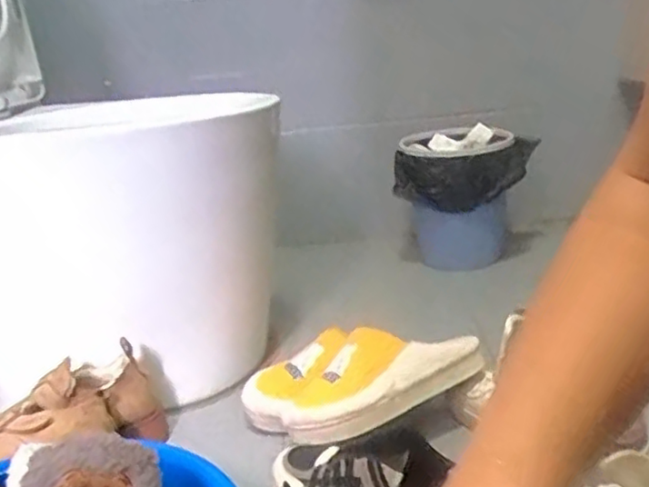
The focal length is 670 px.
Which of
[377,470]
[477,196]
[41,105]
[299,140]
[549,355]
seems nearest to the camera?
[549,355]

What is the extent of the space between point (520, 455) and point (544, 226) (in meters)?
1.16

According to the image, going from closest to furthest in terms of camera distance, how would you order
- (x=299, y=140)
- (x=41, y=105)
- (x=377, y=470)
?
1. (x=377, y=470)
2. (x=41, y=105)
3. (x=299, y=140)

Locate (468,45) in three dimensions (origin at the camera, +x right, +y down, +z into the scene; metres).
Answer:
(0.332, -0.456, 1.544)

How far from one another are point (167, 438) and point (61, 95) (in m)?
0.61

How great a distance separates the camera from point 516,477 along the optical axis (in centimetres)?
25.4

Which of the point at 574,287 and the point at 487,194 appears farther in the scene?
the point at 487,194

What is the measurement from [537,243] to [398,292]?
29.5 cm

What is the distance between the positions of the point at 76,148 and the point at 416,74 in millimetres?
842

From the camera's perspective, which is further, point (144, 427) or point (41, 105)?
point (41, 105)

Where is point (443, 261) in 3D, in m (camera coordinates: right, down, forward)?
(0.213, 0.032, 1.199)

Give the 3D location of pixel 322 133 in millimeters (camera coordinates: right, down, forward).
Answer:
(-5, -232, 1407)

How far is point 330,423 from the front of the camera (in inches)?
28.26

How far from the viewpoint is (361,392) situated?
2.397 feet

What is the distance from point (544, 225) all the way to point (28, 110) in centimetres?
97.4

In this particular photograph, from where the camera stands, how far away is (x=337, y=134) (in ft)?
4.70

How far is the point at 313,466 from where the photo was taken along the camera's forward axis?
0.67m

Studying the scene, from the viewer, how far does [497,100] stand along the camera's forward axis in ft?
5.22

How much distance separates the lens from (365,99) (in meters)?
1.45

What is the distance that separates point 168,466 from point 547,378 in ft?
1.32

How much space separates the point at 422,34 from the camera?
1.48 m

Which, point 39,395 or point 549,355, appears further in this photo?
point 39,395

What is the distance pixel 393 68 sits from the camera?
4.827ft
